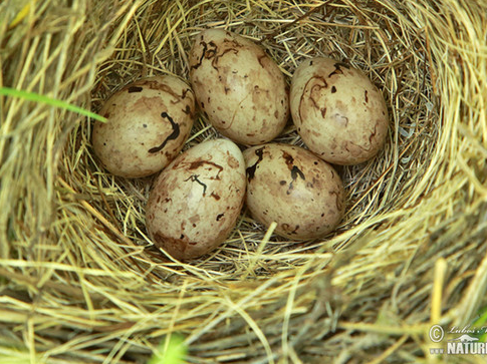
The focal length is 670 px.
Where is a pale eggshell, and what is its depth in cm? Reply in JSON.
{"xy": [197, 200], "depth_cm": 10.4}
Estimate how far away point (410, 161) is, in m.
0.110
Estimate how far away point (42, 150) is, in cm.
9.0
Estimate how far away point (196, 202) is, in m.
0.104
